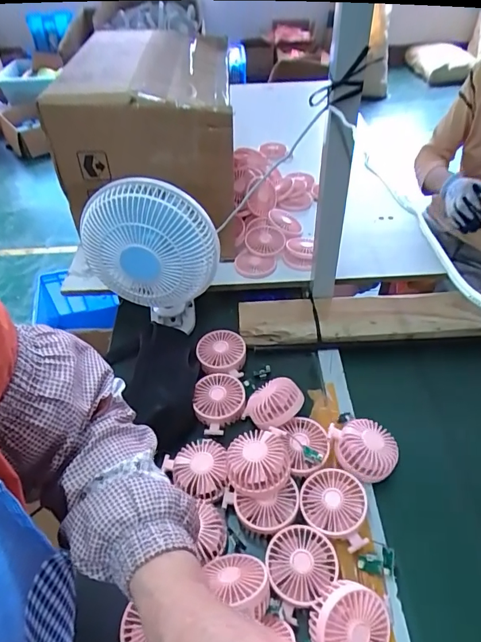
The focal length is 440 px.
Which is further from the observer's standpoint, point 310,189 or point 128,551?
point 310,189

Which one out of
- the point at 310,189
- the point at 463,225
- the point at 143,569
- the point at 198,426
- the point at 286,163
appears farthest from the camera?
the point at 286,163

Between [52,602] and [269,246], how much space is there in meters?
0.786

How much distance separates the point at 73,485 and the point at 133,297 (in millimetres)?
438

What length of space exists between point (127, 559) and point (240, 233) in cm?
79.6

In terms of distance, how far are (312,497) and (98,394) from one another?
377mm

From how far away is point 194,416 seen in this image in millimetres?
722

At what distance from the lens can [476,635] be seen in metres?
0.600

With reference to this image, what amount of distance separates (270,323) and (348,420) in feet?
0.770

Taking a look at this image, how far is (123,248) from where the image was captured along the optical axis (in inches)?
25.69

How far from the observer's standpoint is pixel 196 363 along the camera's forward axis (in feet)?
2.591

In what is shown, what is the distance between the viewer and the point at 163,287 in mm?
708

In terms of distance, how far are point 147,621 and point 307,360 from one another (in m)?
0.615

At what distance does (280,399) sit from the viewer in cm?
68.3

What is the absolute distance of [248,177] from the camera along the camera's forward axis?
40.11 inches

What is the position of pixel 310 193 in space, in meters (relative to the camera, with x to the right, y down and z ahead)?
(0.191, -0.348, 1.195)

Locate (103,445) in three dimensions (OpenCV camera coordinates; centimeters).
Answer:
(-10.8, 9.8, 34.7)

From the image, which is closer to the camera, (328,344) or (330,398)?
(330,398)

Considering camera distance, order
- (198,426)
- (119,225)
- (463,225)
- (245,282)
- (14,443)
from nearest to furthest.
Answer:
(14,443)
(119,225)
(198,426)
(245,282)
(463,225)

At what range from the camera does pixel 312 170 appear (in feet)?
4.613

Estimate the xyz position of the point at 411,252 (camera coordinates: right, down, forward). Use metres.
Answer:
(0.395, -0.157, 1.012)

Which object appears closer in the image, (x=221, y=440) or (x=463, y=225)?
(x=221, y=440)

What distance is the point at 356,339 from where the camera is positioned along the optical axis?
33.12 inches
